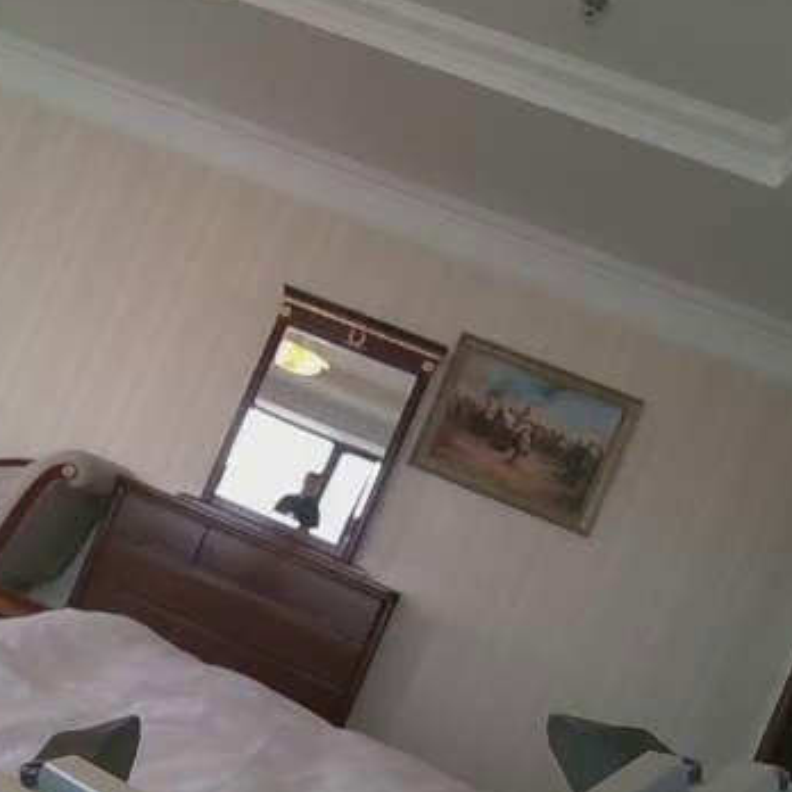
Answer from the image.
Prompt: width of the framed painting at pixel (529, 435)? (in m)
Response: 0.76 m, roughly.

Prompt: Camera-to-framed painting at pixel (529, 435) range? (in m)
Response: Close to 3.67 m.

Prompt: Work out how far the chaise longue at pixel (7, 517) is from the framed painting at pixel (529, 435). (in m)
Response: Just about 2.06 m.

